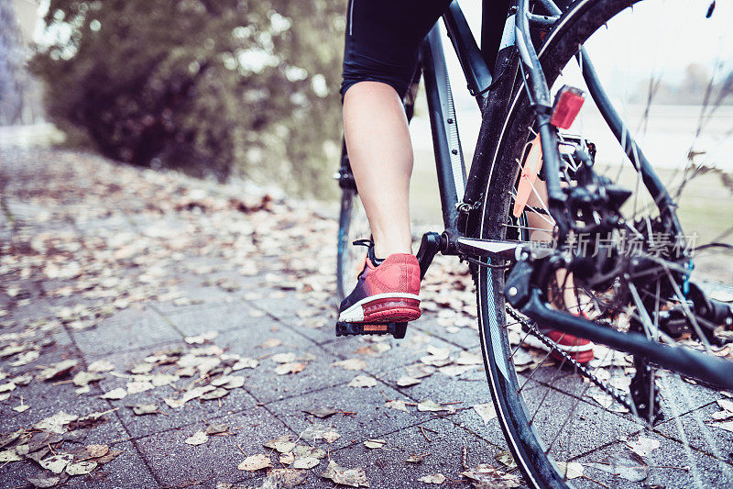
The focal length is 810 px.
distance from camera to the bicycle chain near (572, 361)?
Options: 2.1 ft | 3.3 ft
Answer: 3.3 ft
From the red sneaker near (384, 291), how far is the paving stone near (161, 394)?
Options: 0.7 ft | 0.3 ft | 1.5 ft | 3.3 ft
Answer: 1.5 ft
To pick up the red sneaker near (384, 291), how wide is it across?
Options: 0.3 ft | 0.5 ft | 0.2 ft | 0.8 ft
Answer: 0.3 ft
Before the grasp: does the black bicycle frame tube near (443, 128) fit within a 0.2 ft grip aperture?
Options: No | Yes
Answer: Yes
